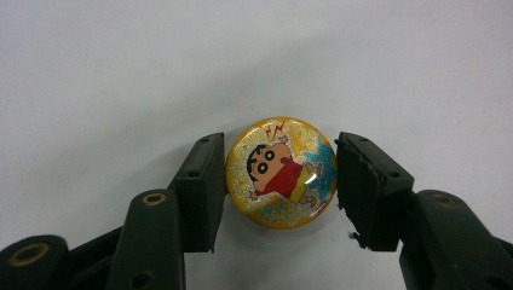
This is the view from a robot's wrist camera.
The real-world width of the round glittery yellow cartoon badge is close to 3.7 centimetres.
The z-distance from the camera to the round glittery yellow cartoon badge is 8.8 centimetres.
